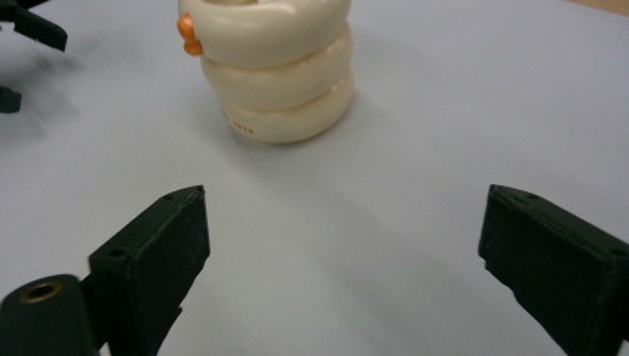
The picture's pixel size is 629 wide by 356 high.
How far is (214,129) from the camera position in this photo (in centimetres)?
25.4

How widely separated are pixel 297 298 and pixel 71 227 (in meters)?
0.164

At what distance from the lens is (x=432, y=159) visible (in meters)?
0.214

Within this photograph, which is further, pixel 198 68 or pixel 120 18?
pixel 120 18

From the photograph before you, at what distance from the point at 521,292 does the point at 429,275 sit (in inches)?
3.75

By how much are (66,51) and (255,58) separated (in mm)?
317

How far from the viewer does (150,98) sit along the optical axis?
0.941 ft

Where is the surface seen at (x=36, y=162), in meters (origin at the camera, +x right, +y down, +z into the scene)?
(-0.223, -0.012, 0.257)

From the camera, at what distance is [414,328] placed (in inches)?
6.20

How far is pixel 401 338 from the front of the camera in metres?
0.156

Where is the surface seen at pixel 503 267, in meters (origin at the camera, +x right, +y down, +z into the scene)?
(0.050, 0.024, 0.085)

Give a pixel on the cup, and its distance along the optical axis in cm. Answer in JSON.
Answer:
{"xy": [269, 70], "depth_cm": 18.0}

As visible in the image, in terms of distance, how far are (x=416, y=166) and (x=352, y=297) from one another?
0.310 ft

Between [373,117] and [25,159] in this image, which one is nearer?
[373,117]

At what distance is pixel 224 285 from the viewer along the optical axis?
0.181 metres

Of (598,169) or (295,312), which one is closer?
(295,312)

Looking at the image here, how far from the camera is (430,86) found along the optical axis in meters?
0.253

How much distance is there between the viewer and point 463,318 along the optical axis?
0.158m
